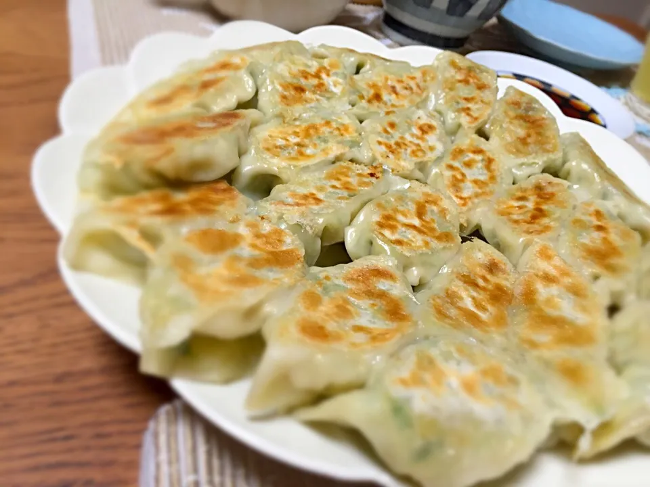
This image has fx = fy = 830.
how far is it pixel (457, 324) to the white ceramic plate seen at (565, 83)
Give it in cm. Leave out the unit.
28.3
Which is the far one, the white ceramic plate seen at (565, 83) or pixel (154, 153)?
white ceramic plate seen at (565, 83)
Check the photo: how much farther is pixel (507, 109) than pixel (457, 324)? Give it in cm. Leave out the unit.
11.8
